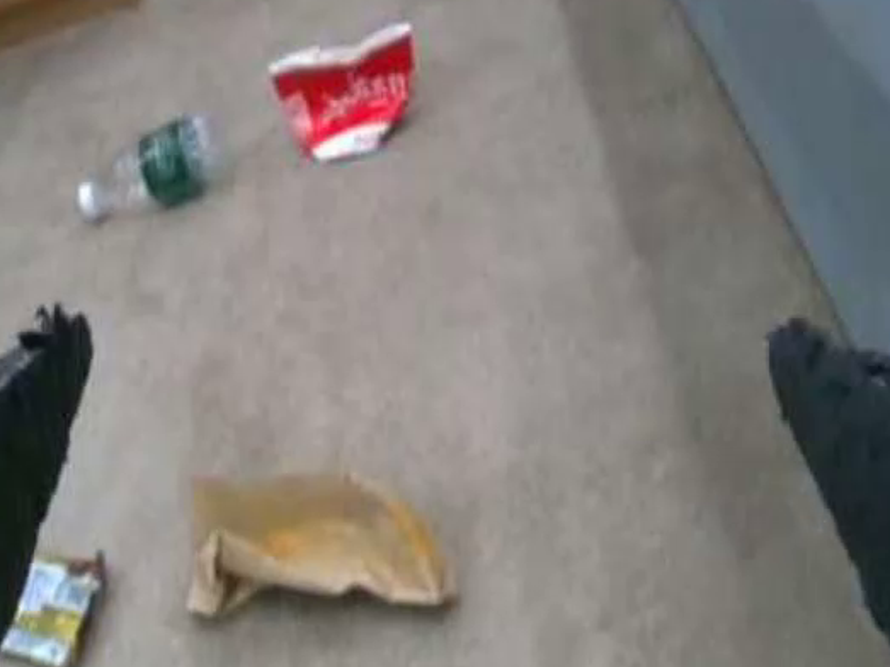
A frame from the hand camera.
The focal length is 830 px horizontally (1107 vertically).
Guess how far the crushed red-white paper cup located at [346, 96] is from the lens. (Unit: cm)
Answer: approximately 92.7 cm
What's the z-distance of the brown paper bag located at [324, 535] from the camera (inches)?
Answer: approximately 21.5 in
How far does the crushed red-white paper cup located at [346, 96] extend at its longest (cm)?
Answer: approximately 14.7 cm
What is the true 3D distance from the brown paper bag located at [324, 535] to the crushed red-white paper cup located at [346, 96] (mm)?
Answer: approximately 489 mm
